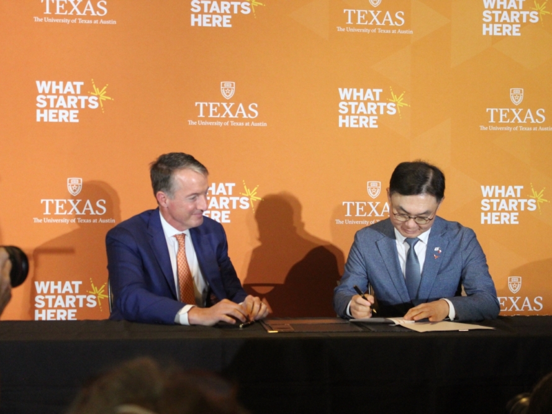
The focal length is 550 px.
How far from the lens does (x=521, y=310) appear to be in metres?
3.86

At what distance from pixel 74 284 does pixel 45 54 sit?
143 cm

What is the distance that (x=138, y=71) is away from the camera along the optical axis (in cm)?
346

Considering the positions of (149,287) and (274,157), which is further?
(274,157)

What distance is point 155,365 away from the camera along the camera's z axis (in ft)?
2.04

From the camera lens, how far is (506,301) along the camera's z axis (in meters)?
3.84

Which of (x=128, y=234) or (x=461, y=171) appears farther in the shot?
(x=461, y=171)

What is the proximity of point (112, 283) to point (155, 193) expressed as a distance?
0.48 meters

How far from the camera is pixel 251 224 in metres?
3.60

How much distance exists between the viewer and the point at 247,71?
11.7 ft

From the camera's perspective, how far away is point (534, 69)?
12.6ft

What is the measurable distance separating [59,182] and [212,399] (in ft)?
10.2

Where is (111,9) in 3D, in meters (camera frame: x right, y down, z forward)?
(-1.03, -1.24, 3.43)

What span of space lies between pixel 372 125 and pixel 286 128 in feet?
1.90

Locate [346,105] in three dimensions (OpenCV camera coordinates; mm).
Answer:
(463, -669, 3666)

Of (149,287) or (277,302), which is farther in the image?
(277,302)

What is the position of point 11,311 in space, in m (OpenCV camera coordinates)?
(-1.64, 0.65, 3.39)

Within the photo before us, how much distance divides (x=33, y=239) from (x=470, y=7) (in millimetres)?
3244

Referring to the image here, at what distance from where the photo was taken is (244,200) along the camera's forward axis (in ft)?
11.8

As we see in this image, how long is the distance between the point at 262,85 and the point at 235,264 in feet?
3.84

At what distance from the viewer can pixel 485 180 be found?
3784mm
